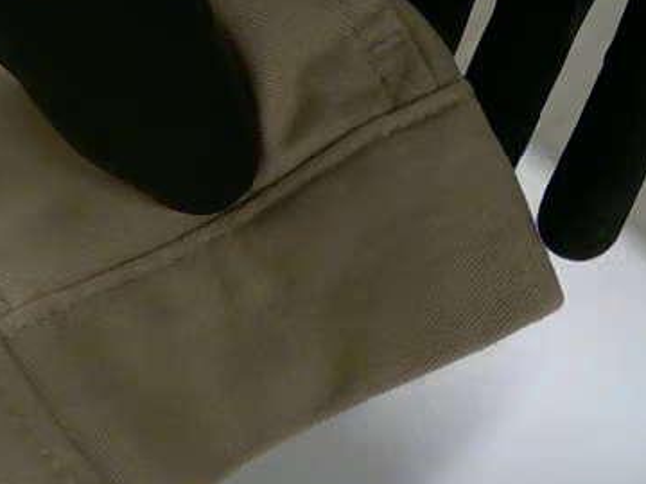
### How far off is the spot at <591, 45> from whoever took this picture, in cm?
52.6 cm

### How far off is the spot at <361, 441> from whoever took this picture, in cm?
23.1 cm

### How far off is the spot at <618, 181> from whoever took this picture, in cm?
12.0 cm

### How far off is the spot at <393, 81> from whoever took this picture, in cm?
10.5 cm

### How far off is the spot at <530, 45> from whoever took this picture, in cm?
13.4 cm

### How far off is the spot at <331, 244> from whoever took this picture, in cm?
10.8 cm

